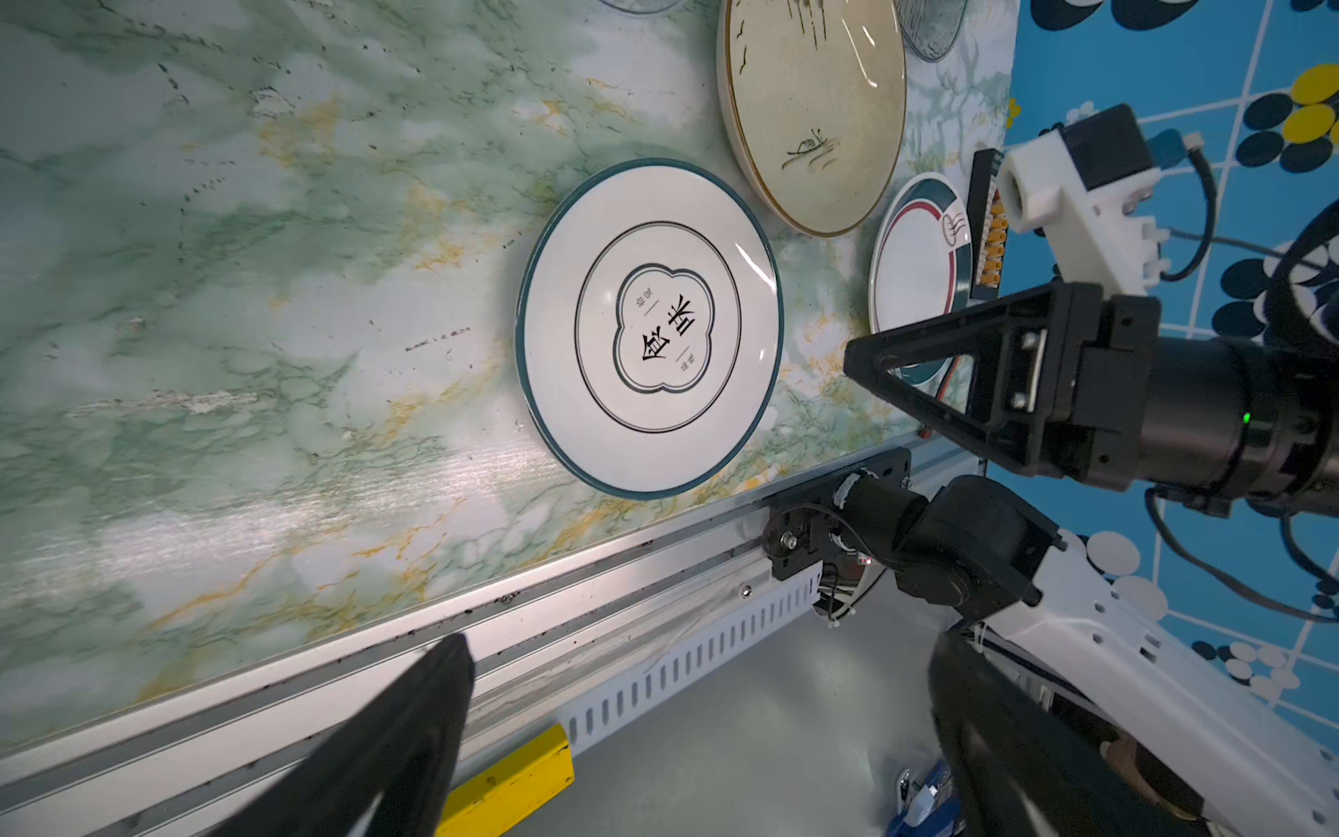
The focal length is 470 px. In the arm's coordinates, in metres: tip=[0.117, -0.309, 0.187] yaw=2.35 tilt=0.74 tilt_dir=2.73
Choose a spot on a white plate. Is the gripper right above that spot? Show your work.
White plate: pixel (648, 312)
Going straight down, the gripper lands at: (454, 442)
Error right in the image ≈ 0.114 m
Error up in the image ≈ 0.054 m
Image right, in the arm's axes = (cos(yaw), sin(yaw)) = (cos(2.35), sin(2.35)) = (-0.703, 0.711)
Image up, in the arm's axes = (-sin(yaw), cos(yaw)) = (-0.711, -0.703)
Move = error right × image right + error up × image up = 0.114 × (-0.703, 0.711) + 0.054 × (-0.711, -0.703) = (-0.119, 0.043) m
Target = tip + move = (0.117, -0.309) + (-0.119, 0.043) = (-0.002, -0.266) m
Length of the move = √((-0.119)² + 0.043²) = 0.127 m
Lined up (within 0.02 m)? 0.127 ≥ 0.02, so no
